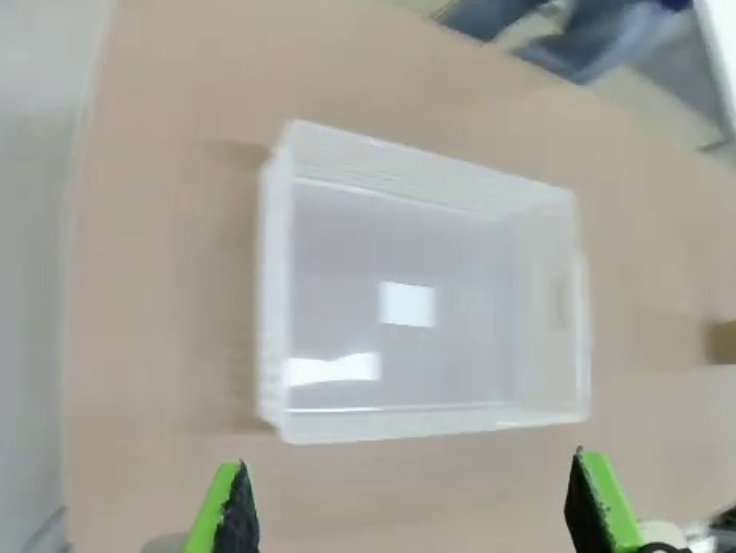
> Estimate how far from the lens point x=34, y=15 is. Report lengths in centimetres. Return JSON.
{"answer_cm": 111.5}
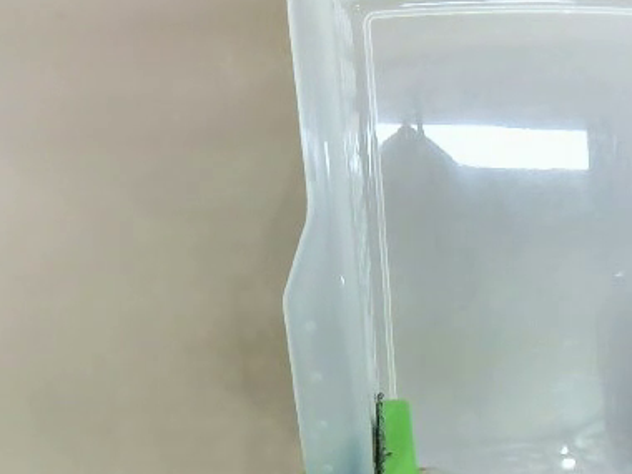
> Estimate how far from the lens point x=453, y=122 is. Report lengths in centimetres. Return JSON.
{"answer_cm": 17.4}
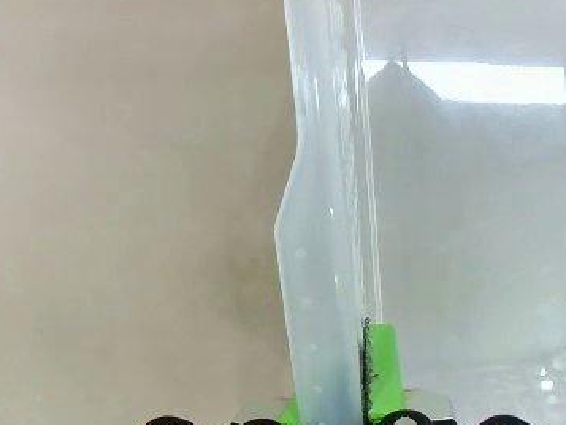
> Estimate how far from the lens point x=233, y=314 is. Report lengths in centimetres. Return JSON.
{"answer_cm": 21.0}
